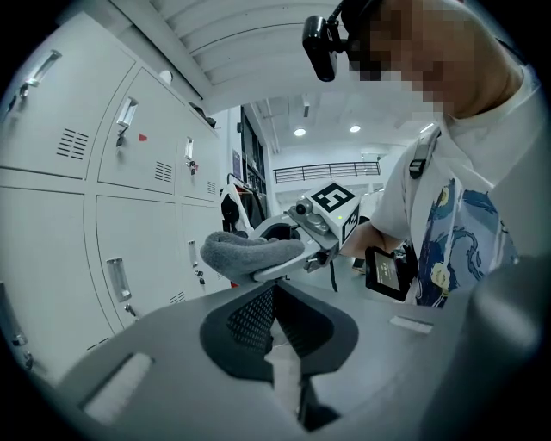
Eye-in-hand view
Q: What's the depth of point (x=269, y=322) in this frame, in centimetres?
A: 8.9 cm.
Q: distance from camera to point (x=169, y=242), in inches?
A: 13.8 in.
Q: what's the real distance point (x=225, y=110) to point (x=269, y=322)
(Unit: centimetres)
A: 255.0 cm.
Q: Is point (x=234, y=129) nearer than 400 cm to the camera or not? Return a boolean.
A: True
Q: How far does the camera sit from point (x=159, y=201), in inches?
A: 12.7 in.
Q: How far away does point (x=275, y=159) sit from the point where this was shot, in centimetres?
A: 606.2 cm.
